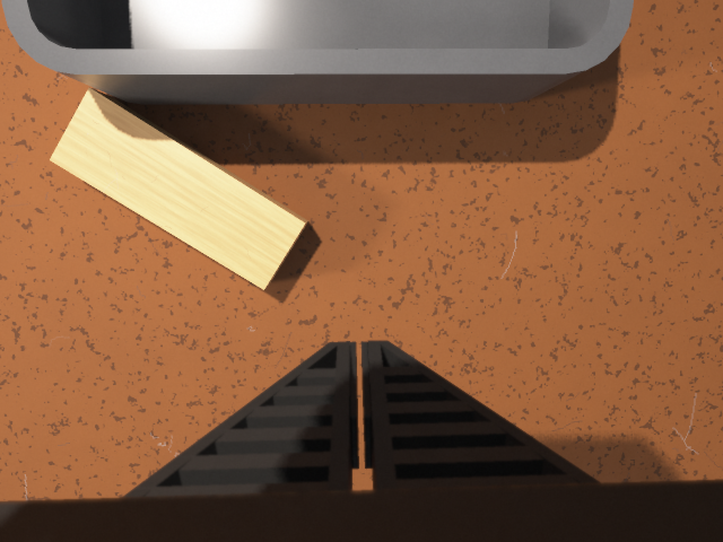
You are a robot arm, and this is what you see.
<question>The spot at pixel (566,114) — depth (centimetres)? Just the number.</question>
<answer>19.1</answer>
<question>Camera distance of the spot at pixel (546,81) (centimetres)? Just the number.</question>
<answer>15.4</answer>
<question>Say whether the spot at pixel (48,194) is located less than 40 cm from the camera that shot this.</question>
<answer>Yep.</answer>
